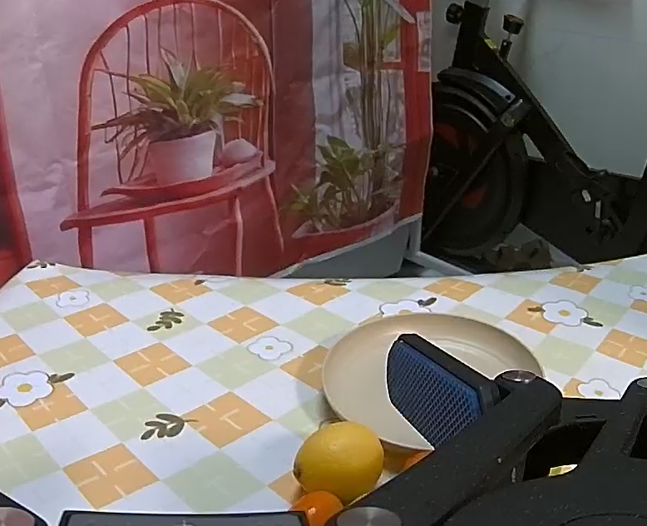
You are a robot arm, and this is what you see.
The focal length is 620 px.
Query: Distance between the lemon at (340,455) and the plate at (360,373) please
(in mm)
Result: 158 millimeters
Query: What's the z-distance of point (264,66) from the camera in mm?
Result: 1157 millimeters
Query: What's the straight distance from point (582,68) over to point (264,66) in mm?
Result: 955 millimeters
